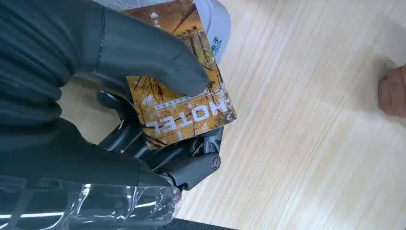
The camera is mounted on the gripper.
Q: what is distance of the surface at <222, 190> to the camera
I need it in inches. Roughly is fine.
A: 8
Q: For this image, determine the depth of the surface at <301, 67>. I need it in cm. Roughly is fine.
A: 21
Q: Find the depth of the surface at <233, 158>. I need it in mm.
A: 205
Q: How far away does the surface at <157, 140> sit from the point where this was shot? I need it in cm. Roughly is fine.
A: 12
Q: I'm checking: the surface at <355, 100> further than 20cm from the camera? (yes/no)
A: yes
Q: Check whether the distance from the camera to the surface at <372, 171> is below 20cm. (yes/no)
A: no
